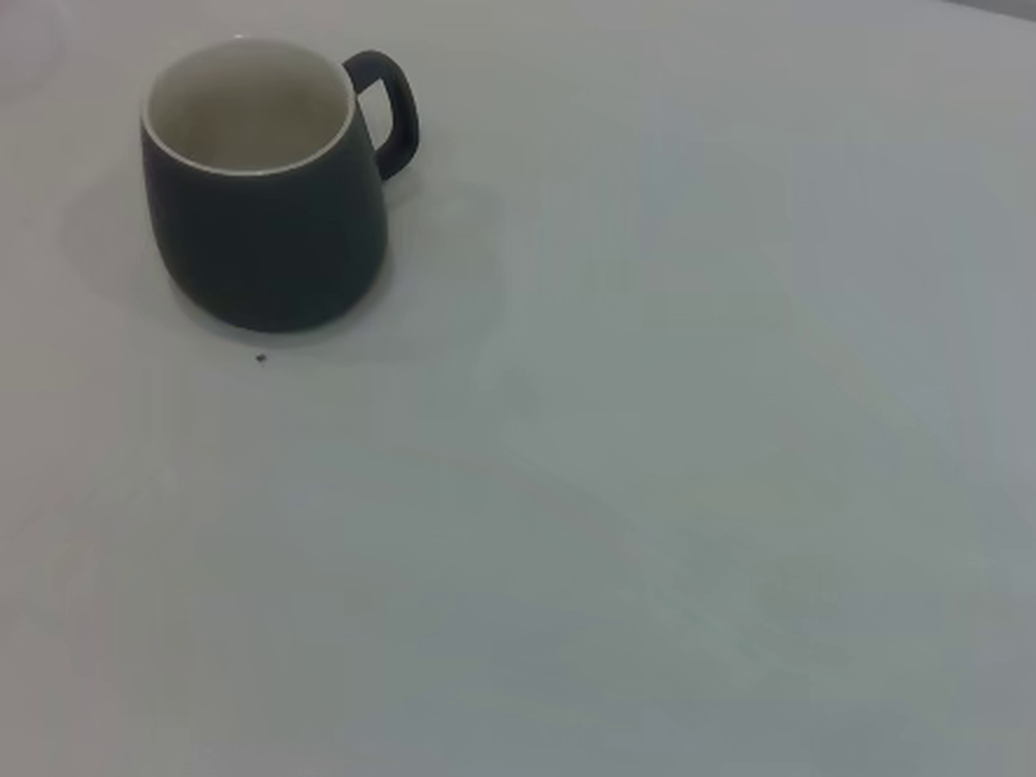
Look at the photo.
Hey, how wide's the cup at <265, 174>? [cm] 9.2
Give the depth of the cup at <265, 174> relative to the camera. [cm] 53.0
